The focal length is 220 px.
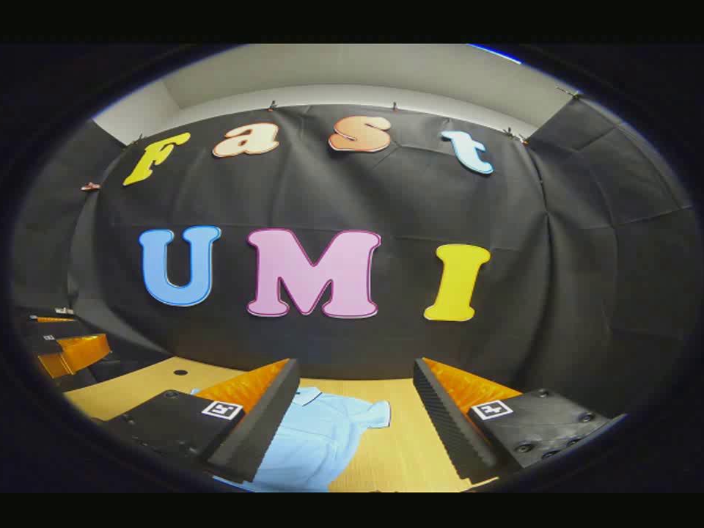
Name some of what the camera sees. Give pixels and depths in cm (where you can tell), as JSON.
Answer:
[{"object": "shirt", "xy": [318, 440], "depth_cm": 31.4}, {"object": "table", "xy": [391, 447]}]

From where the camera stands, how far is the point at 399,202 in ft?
1.87

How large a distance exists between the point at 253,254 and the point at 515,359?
1.05 metres

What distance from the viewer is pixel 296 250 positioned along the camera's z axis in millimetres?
572

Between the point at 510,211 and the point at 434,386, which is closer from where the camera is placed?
the point at 434,386

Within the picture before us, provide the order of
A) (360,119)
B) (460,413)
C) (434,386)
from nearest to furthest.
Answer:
(460,413)
(434,386)
(360,119)

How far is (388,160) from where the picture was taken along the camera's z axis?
548 mm

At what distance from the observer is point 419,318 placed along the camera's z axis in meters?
0.64

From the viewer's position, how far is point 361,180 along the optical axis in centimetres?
55.6

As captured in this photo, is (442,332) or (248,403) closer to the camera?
(248,403)

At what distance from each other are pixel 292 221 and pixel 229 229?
0.19 metres

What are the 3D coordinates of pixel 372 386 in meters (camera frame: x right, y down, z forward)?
(0.065, 0.452, 0.623)

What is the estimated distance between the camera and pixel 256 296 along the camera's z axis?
1.945 ft

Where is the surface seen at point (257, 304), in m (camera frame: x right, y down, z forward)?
(-0.273, 0.128, 0.591)

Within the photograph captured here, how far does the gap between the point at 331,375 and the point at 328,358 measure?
0.286 ft

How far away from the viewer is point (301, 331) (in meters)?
0.61

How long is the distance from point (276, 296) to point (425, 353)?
20.50 inches

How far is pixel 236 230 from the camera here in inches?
21.83
